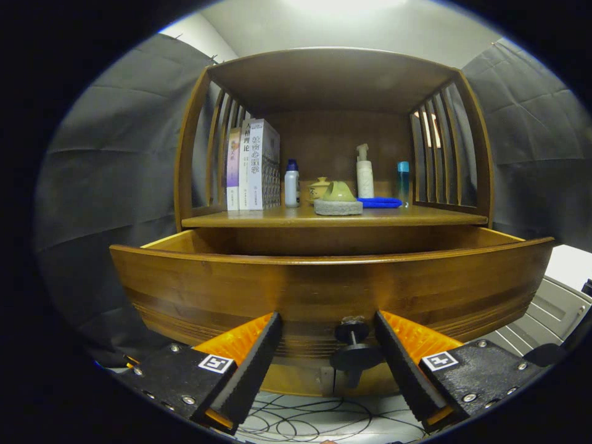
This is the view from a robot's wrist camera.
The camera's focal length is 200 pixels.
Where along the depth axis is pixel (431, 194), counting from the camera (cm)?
Approx. 45 cm
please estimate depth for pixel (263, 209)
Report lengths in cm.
Approx. 46 cm
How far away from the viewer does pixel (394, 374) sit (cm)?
Approx. 7 cm
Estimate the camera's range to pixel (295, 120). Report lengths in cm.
Approx. 58 cm
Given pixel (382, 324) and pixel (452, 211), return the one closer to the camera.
Pixel (382, 324)
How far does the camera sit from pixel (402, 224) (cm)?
Approx. 26 cm
